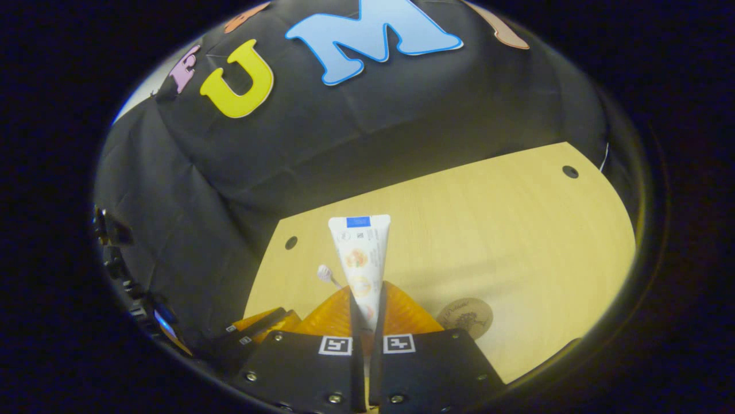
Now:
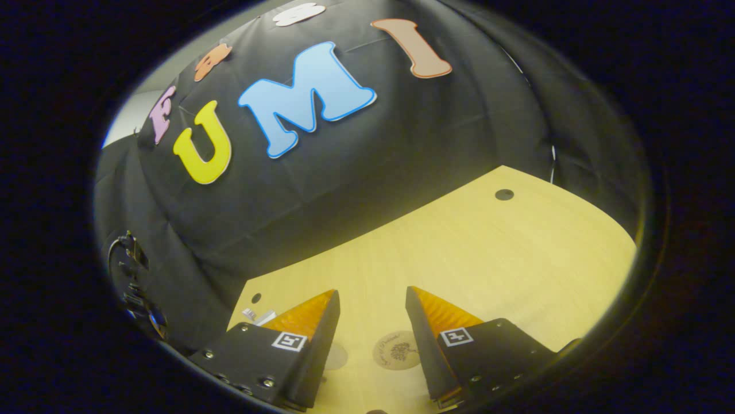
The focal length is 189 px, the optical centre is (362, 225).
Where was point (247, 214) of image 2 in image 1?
[291, 146]
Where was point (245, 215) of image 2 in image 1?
[288, 147]
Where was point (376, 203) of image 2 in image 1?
[446, 147]
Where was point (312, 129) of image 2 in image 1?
[384, 59]
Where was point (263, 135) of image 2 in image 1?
[317, 62]
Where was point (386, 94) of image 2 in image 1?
[472, 45]
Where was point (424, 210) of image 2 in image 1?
[491, 163]
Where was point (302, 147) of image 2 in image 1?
[369, 75]
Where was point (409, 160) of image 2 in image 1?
[487, 110]
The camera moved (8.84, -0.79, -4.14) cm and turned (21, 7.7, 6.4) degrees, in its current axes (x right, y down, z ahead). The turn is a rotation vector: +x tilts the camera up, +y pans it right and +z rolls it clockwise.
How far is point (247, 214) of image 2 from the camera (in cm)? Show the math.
Match in image 1: (291, 146)
Lens distortion: too large to triangulate
Estimated depth ≈ 53.9 cm
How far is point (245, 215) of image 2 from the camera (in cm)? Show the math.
Match in image 1: (288, 147)
Lens distortion: too large to triangulate
Estimated depth ≈ 54.2 cm
